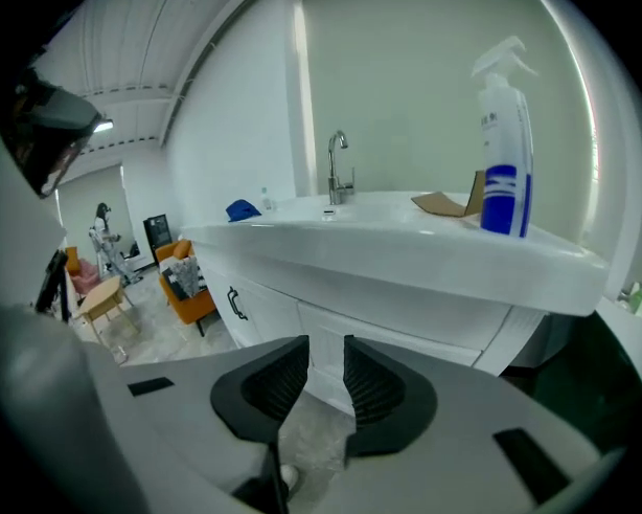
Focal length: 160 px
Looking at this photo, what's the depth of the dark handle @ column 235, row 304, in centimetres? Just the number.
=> 50.3
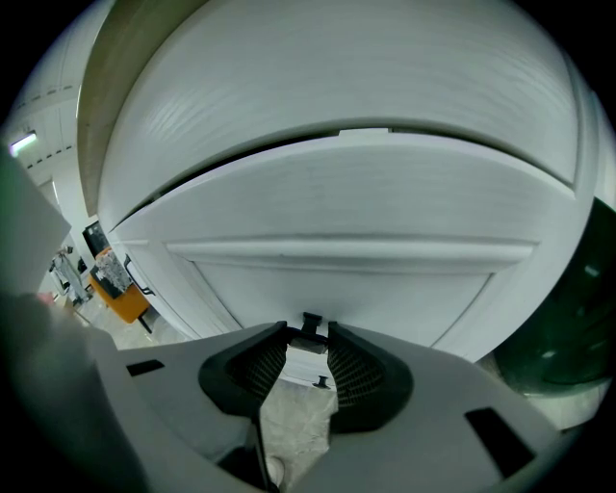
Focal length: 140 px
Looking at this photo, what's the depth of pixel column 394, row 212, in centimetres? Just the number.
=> 4.9
